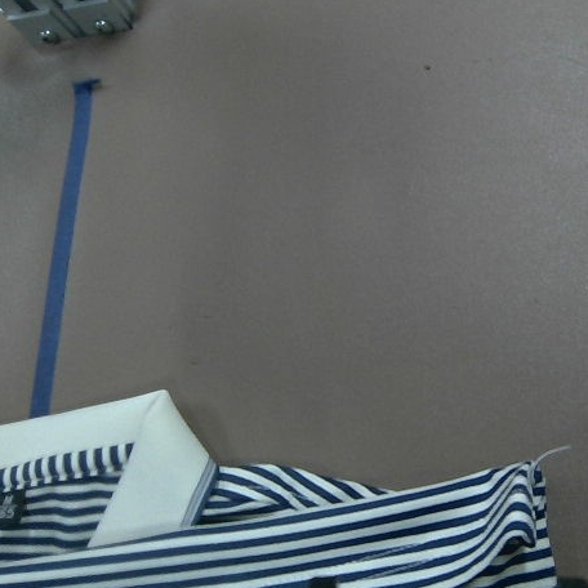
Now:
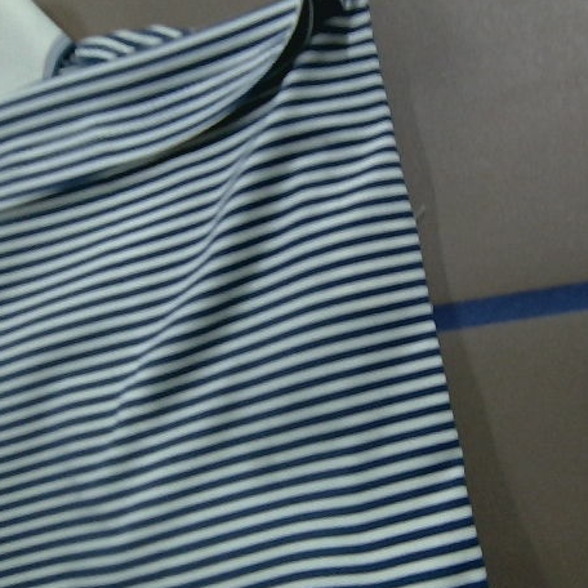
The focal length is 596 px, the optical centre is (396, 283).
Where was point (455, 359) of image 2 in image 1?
out of view
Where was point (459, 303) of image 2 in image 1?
out of view
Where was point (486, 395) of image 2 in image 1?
out of view
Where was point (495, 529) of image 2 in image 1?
out of view
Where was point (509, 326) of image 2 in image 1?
out of view
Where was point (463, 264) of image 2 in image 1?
out of view
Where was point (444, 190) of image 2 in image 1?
out of view
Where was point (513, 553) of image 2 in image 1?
out of view
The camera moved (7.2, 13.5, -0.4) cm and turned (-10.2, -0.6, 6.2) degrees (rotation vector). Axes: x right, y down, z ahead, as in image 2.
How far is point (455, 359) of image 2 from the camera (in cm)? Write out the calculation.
Same point in image 1: out of view, so can't triangulate
Depth: about 21.9 cm
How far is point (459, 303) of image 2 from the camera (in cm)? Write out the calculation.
Same point in image 1: out of view, so can't triangulate
Depth: about 22.0 cm
